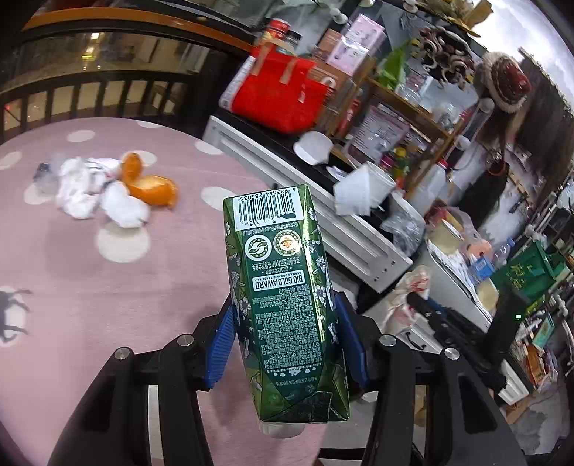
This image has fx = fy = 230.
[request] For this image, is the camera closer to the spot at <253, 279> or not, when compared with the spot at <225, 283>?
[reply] Yes
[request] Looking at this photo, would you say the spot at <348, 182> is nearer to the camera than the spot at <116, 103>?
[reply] Yes
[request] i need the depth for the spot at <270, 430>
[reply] ~83mm
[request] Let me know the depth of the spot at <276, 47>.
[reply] ~537mm
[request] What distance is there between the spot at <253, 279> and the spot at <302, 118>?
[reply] ~693mm
